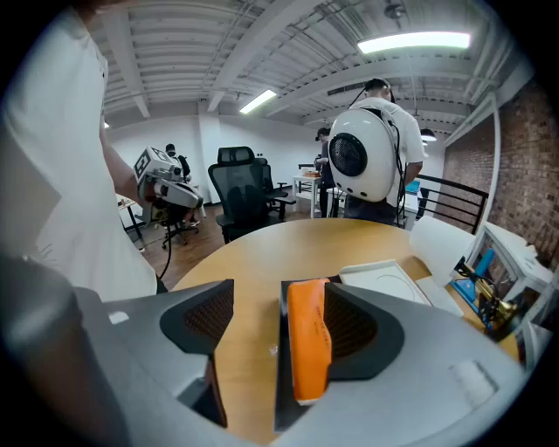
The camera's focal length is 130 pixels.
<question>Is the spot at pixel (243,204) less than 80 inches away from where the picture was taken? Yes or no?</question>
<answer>yes</answer>
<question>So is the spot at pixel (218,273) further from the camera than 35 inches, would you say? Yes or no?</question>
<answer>no</answer>
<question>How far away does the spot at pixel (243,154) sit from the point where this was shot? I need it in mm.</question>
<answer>Approximately 1075 millimetres.</answer>
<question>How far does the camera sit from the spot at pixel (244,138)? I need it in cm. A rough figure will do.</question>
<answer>Its depth is about 367 centimetres.</answer>
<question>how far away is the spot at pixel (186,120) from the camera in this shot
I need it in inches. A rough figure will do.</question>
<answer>It's about 104 inches away.</answer>
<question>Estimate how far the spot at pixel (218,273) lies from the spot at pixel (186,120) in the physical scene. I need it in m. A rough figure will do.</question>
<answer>That's roughly 4.37 metres.</answer>
